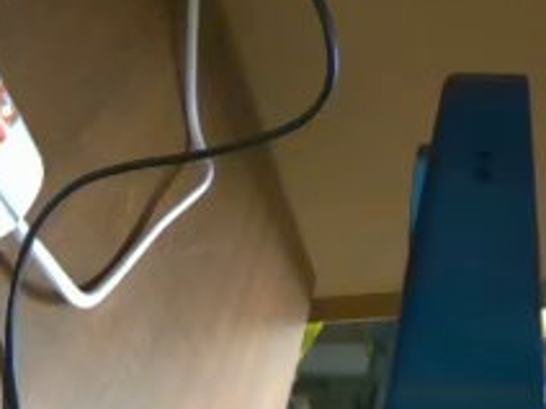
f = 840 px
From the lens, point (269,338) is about 82 centimeters away.
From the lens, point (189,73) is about 71 centimeters away.
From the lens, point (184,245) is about 67 centimeters away.
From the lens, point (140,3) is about 65 centimeters away.
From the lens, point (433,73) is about 78 centimeters away.
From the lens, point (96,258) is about 56 centimeters away.
